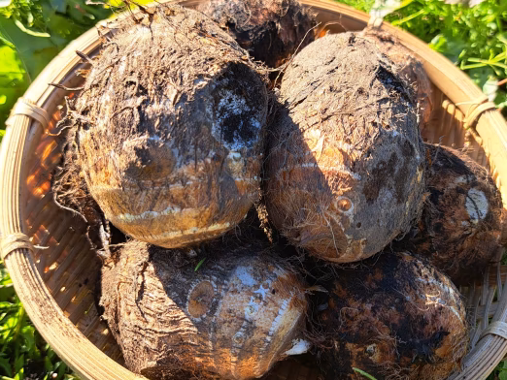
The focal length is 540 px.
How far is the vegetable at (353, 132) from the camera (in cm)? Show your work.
Edge pixels: (346, 31), (346, 262)
Real size ≈ 12.3 cm
Apparent size = 262 - 31 = 231 px
Depth = focal length × real size / apparent size = 540 × 12.3 / 231 = 28.8 cm
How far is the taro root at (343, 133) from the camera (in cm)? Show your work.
Edge pixels: (343, 32), (343, 263)
Real size ≈ 12.3 cm
Apparent size = 263 - 32 = 231 px
Depth = focal length × real size / apparent size = 540 × 12.3 / 231 = 28.8 cm
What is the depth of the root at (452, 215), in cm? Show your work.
Edge pixels: (474, 159), (444, 273)
Real size ≈ 7.1 cm
Apparent size = √((474 - 444)² + (273 - 159)²) = 118 px
Depth = focal length × real size / apparent size = 540 × 7.1 / 118 = 32.5 cm
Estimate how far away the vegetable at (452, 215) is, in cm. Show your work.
Edge pixels: (474, 159), (444, 273)
Real size ≈ 7.1 cm
Apparent size = √((474 - 444)² + (273 - 159)²) = 118 px
Depth = focal length × real size / apparent size = 540 × 7.1 / 118 = 32.5 cm
